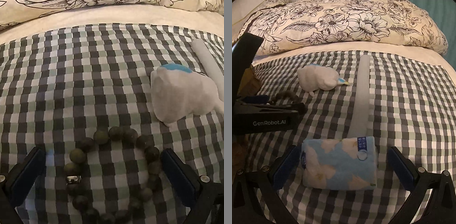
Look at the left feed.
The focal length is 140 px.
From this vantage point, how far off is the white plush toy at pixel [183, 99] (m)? 0.090 metres
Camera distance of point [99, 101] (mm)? 125 millimetres
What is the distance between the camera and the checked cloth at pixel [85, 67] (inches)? 5.6 inches
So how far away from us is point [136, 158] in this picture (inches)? 4.2 inches
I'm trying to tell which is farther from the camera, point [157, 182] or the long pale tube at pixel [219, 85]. The long pale tube at pixel [219, 85]
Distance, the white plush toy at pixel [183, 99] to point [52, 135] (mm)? 105 millimetres
